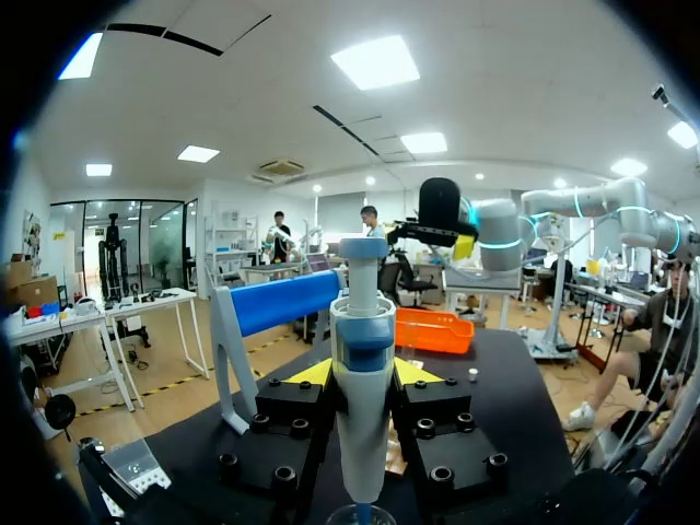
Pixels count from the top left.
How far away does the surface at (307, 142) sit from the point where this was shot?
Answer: Approximately 3.0 m.
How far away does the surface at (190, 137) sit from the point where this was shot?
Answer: Approximately 2.1 m.
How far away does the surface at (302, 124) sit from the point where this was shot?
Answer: Approximately 2.4 m.
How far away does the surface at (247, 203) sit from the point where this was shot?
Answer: Approximately 4.7 m.
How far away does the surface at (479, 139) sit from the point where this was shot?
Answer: Approximately 2.6 m.
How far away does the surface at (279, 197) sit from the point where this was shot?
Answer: Approximately 5.5 m.
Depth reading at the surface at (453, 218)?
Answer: Approximately 0.3 m.
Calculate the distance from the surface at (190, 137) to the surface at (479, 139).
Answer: Approximately 4.0 m.
